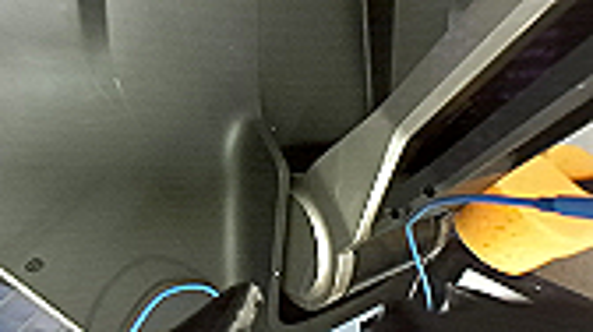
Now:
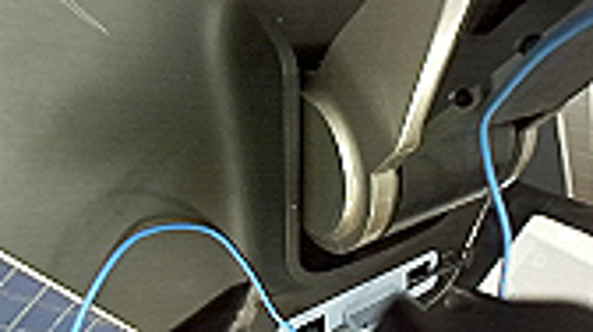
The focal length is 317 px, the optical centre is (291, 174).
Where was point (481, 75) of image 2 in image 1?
[405, 201]
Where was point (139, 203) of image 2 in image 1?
[160, 267]
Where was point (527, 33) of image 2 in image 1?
[427, 183]
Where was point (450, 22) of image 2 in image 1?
[387, 168]
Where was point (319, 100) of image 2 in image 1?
[302, 197]
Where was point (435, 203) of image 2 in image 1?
[382, 270]
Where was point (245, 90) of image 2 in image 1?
[248, 183]
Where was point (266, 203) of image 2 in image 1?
[256, 268]
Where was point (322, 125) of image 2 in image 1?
[302, 215]
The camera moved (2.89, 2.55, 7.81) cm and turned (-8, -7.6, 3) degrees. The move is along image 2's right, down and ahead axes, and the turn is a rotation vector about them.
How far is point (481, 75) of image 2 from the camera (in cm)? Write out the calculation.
Same point in image 1: (405, 201)
Lens distortion: small
Corrected for the turn = (405, 201) rotated by (8, 7.6, -3) degrees = (455, 149)
Parallax in y = 149 - 75 = 74 px
Pixels from centre = 149 - 174 = -25 px
Depth = (focal length * move down - pixels from centre * move ahead) / parallax = (317 * 2.55 - (-25) * 7.81) / 74 = (808.35 - (-195.25)) / 74 = 1003.6 / 74 = 13.6 cm
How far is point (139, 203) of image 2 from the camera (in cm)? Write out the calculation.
Same point in image 1: (160, 267)
Lens distortion: small
Corrected for the turn = (160, 267) rotated by (8, 7.6, -3) degrees = (214, 223)
Parallax in x = 214 - 139 = 75 px
Pixels from centre = 214 - 291 = -77 px
Depth = (focal length * move right - pixels from centre * move ahead) / parallax = (317 * 2.89 - (-77) * 7.81) / 75 = (916.13 - (-601.37)) / 75 = 1517.5 / 75 = 20.2 cm
